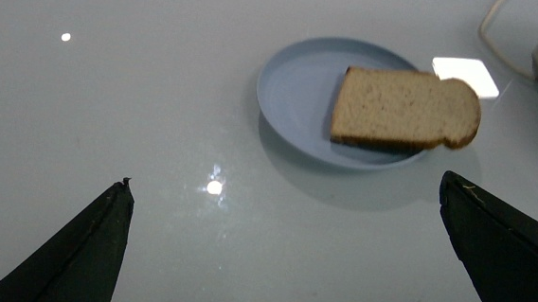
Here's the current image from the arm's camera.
The bread @ <386, 109>: still ahead of the fingertips after they advance 51 centimetres in the direction they face?
Options: No | Yes
Answer: No
Relative to the gripper, is the plate @ <300, 80> on the left?
Options: Yes | No
Answer: No
What's the approach-axis offset to the plate @ <300, 80> from the fingertips?
Options: 32.6 centimetres | 58.7 centimetres
Answer: 32.6 centimetres
How far do I shift left or right to line up with the bread @ <386, 109>?
Options: left: 13.9 centimetres | right: 13.9 centimetres
Answer: right: 13.9 centimetres
